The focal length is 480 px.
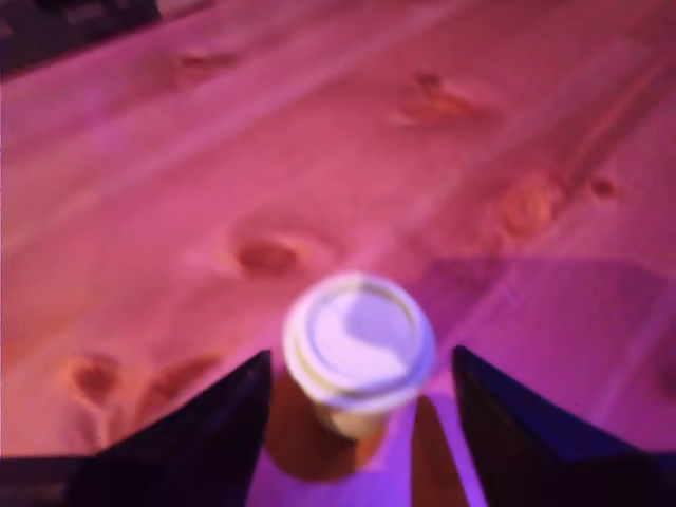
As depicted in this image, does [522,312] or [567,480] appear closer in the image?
[567,480]

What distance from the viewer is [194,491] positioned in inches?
3.38

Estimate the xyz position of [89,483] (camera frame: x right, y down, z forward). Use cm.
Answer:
(-3.0, 2.8, 5.8)

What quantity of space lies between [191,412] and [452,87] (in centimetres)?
22.1

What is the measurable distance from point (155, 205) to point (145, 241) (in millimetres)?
19

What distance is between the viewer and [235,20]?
0.968 feet

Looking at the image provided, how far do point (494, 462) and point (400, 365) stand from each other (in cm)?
2.8

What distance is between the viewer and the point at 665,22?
31.8 centimetres

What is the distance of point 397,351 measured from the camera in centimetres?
10.9

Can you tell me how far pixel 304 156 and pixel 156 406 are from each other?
0.12 metres

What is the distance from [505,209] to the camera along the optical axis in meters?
0.20

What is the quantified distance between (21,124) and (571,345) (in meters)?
0.25

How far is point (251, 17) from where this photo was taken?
0.977 feet

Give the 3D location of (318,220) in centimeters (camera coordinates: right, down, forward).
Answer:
(-0.7, -1.4, 19.1)

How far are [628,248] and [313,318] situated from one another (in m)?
0.14

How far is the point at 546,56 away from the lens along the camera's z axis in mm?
281

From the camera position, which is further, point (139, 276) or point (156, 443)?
point (139, 276)

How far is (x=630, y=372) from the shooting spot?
0.15m

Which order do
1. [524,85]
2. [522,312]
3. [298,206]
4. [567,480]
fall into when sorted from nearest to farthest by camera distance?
[567,480] → [522,312] → [298,206] → [524,85]

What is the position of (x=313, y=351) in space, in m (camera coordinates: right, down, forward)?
(-0.005, 0.022, 0.109)

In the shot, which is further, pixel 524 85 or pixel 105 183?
pixel 524 85

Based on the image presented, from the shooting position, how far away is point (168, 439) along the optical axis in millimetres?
86

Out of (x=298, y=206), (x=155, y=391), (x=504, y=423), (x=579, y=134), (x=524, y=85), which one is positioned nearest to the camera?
(x=504, y=423)
